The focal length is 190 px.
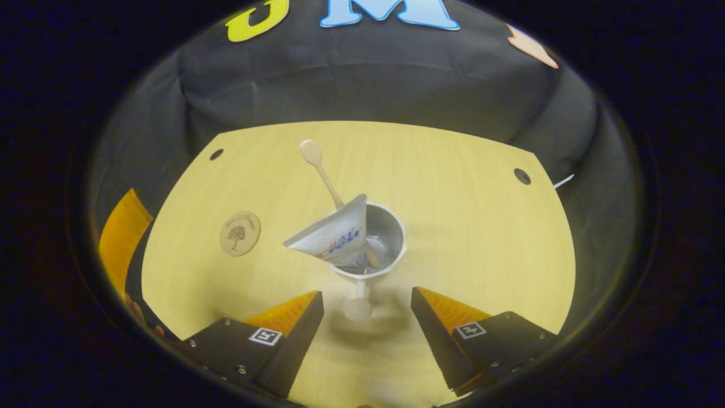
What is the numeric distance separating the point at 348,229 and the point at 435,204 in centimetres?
23.0

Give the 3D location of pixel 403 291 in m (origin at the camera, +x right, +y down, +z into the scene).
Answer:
(0.053, 0.123, 0.214)

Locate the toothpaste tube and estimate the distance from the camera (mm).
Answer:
[336, 238], 98 mm

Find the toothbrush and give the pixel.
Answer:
(319, 165)

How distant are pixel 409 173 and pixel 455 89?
29.9 centimetres

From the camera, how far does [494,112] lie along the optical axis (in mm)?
324

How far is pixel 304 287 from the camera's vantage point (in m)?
0.22

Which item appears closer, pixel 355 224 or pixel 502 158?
pixel 355 224

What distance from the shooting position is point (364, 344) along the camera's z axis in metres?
0.17

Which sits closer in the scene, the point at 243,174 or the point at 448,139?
the point at 243,174

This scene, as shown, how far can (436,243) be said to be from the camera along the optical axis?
0.819 ft

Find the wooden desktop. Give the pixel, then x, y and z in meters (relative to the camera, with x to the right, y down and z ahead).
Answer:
[481, 238], at (0.190, 0.055, 0.245)

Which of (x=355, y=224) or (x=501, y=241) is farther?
(x=501, y=241)

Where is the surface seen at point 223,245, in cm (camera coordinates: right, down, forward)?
(-25.4, 7.4, 25.1)

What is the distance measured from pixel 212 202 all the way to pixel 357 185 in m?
0.34

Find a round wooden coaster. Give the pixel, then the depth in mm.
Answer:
(240, 232), 266 mm

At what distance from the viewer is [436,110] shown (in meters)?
0.39

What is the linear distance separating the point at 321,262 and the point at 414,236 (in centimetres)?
14.1

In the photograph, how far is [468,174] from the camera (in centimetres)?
32.3

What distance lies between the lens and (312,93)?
41.8cm

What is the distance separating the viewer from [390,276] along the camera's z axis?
227 mm

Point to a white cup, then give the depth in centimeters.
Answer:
(396, 229), 17.5 centimeters
